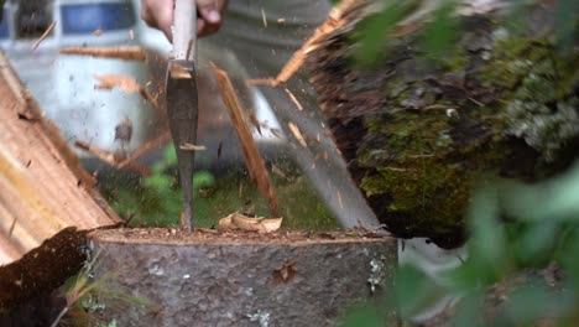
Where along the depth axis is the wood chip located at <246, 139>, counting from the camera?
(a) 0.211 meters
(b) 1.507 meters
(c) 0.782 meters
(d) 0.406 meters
b
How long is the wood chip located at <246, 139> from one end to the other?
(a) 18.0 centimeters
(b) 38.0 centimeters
a
